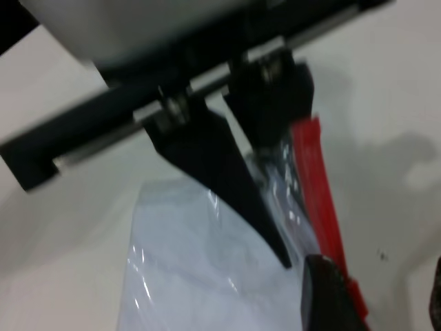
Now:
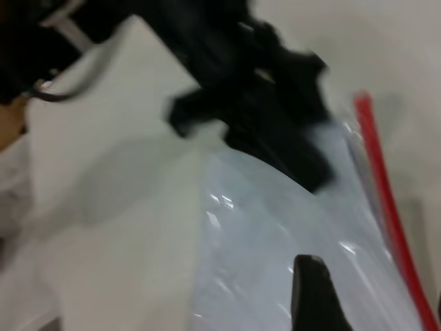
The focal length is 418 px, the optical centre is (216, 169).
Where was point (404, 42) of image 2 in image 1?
out of view
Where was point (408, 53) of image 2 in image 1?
out of view
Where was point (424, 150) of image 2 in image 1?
out of view
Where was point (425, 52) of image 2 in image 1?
out of view
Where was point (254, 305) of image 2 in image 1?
out of view
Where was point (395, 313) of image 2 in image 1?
out of view
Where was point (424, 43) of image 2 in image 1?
out of view
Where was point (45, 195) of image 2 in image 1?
out of view
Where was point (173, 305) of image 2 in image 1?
out of view
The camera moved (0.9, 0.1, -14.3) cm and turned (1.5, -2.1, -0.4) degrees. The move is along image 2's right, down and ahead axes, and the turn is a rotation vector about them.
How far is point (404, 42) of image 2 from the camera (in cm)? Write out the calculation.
Match in image 1: out of view, so can't triangulate
Estimated depth ~ 43.0 cm
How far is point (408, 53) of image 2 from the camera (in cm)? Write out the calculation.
Match in image 1: out of view, so can't triangulate
Estimated depth ~ 42.1 cm
